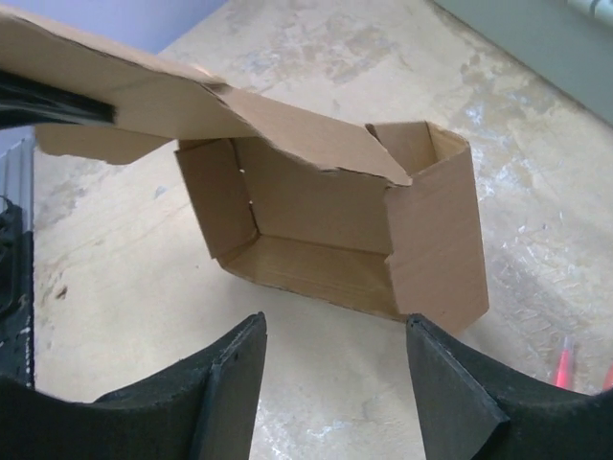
the surface at (x=266, y=69)/the surface at (x=522, y=196) closer to camera = surface at (x=522, y=196)
depth of the surface at (x=178, y=272) (cm) = 39.6
range delta the surface at (x=280, y=199) minus the surface at (x=447, y=272) (cm) = 13.1
the surface at (x=123, y=199) depth estimate (cm) = 50.9
measured depth of the surface at (x=116, y=285) (cm) = 42.7
line length the surface at (x=123, y=199) to the surface at (x=280, y=199) (cm) = 27.0
Distance (the surface at (x=178, y=272), the surface at (x=116, y=285)) (cm) = 7.8
